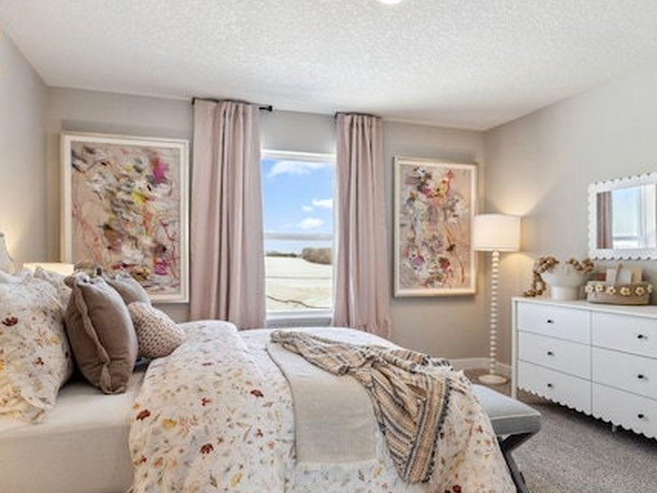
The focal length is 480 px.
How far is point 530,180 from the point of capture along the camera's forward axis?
4336 millimetres

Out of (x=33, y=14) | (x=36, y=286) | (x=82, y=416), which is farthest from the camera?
(x=33, y=14)

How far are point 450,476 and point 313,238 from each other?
3.07 m

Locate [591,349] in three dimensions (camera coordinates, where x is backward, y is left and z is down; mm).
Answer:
(-3047, -1699, 663)

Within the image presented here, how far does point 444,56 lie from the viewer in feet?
10.3

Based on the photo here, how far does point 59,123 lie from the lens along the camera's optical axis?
12.7 feet

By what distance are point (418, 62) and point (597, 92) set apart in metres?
1.50

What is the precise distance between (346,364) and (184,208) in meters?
2.62

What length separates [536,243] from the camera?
14.0 ft

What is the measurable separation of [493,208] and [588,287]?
5.56 ft

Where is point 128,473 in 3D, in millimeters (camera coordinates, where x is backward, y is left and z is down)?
(-1491, 612, 696)

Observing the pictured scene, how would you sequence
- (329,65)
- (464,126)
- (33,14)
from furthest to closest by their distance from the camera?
(464,126) > (329,65) > (33,14)

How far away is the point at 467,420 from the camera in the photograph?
5.70 feet

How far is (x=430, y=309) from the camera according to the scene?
4755 millimetres

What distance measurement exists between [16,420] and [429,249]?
3.82m

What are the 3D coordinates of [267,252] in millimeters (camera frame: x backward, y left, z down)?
(-4460, 557, 56)

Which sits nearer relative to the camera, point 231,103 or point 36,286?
point 36,286

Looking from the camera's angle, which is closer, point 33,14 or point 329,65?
point 33,14

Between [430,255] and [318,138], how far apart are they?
1.58 metres

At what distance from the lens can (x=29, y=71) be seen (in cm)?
340

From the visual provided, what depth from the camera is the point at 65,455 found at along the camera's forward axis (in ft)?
4.80

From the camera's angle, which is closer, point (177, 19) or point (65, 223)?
point (177, 19)

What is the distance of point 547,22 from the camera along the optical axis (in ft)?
8.73
